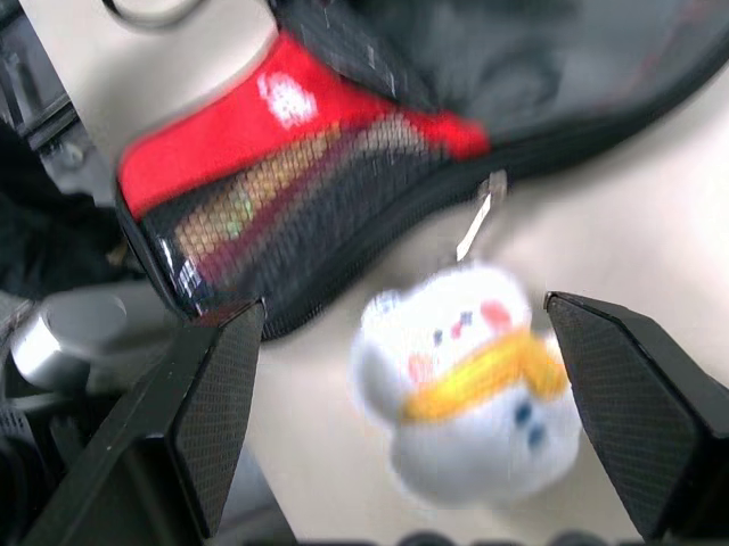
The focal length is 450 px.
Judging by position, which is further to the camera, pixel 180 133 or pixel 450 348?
pixel 180 133

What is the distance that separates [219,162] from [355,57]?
0.067m

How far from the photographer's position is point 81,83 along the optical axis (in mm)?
304

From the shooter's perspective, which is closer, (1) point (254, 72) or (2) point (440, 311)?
(2) point (440, 311)

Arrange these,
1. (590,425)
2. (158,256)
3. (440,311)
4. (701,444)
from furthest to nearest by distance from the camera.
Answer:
(158,256), (440,311), (590,425), (701,444)

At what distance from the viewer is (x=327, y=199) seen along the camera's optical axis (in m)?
0.158

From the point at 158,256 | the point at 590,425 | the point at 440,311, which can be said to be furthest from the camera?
the point at 158,256

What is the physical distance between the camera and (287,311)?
0.155m

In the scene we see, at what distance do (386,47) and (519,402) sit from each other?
0.132 m

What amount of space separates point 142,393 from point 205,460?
14 mm

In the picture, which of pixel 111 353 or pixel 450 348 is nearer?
pixel 450 348

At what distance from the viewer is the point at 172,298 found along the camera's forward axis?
171mm

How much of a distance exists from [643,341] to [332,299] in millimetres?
102

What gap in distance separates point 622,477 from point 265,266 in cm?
12.0

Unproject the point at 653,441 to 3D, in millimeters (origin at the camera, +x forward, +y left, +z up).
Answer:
(68, -45, -26)

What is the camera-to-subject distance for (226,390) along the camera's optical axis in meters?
0.078

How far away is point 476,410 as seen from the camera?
108 mm

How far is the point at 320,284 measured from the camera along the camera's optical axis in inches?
6.02

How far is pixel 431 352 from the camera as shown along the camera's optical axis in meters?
0.117

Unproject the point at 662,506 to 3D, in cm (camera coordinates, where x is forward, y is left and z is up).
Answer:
(6.7, -4.6, -3.5)

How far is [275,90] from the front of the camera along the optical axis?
7.30 inches

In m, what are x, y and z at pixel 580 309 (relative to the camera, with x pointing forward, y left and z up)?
(0.092, -0.046, -0.008)

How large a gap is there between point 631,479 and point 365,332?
7.3 centimetres
